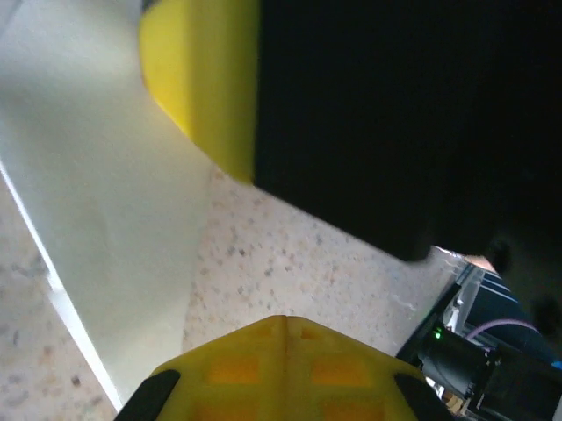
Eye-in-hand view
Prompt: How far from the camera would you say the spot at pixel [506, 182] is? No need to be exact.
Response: Its depth is about 2 inches.

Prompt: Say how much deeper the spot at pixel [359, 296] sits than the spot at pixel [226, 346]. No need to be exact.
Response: Looks like 6 inches.

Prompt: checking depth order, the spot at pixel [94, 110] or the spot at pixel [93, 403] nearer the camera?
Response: The spot at pixel [94, 110] is the nearer one.

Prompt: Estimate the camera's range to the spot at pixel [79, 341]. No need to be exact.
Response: Close to 3 inches.

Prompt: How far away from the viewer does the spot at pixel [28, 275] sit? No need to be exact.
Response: 3 inches.

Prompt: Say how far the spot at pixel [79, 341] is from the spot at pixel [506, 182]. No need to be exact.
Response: 4 inches

